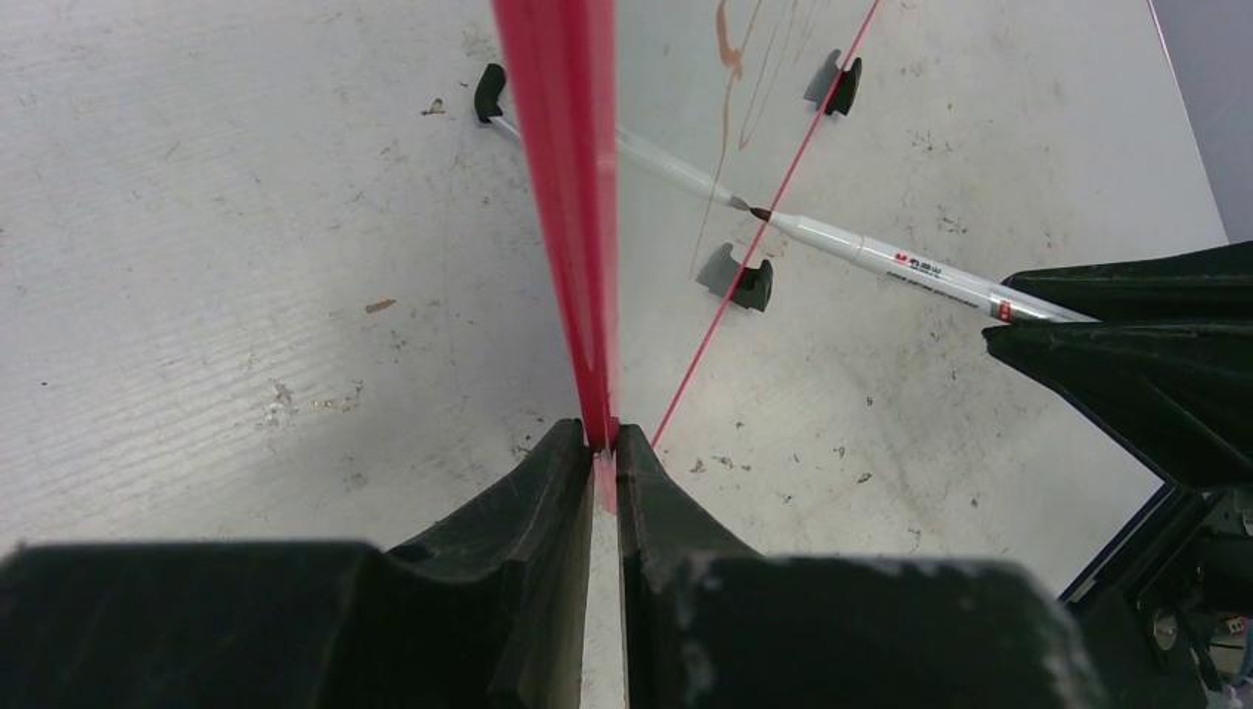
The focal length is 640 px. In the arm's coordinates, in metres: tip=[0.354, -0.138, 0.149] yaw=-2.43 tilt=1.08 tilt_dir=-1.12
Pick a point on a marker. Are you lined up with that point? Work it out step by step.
Marker: at (890, 262)
Going straight down, the gripper lands at: (469, 440)
Error right in the image: about 0.095 m
Error up in the image: about 0.054 m
Image right, in the arm's axes = (cos(yaw), sin(yaw)) = (cos(-2.43), sin(-2.43)) = (-0.757, -0.653)
Image up, in the arm's axes = (-sin(yaw), cos(yaw)) = (0.653, -0.757)
Move = error right * image right + error up * image up = 0.095 * (-0.757, -0.653) + 0.054 * (0.653, -0.757) = (-0.037, -0.103) m
Target = tip + move = (0.354, -0.138) + (-0.037, -0.103) = (0.317, -0.241) m
Length of the move = sqrt((-0.037)^2 + (-0.103)^2) = 0.109 m
Lined up (within 0.02 m)? 0.109 >= 0.02, so no
